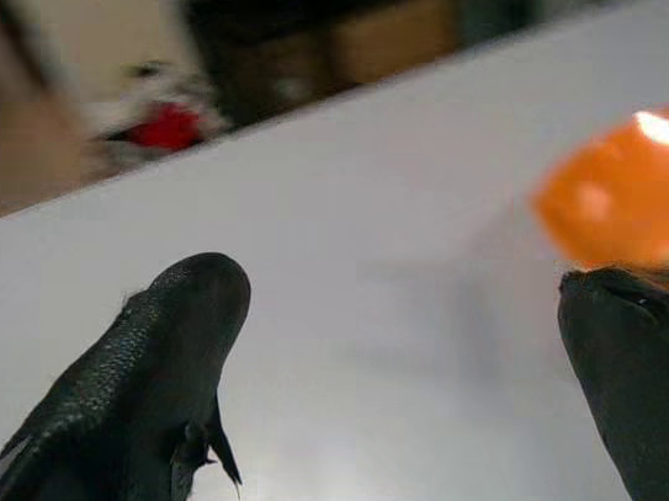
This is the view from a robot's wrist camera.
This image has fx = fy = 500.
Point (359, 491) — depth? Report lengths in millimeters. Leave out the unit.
225
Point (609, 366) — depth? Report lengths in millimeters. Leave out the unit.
84
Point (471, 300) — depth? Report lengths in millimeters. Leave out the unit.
289
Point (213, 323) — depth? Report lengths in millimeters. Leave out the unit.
87
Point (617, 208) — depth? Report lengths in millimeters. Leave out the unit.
291
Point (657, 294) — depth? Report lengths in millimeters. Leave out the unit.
76
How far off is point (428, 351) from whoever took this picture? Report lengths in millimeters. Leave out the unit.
271
